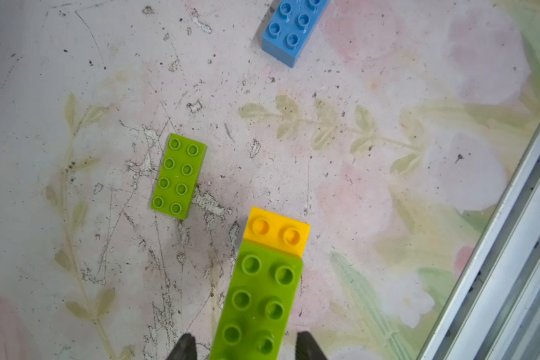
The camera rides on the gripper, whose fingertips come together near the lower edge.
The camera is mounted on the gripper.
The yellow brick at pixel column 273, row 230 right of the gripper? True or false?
True.
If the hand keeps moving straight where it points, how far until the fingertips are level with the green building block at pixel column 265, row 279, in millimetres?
26 millimetres.
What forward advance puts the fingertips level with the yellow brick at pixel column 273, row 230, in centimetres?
4.9 centimetres.
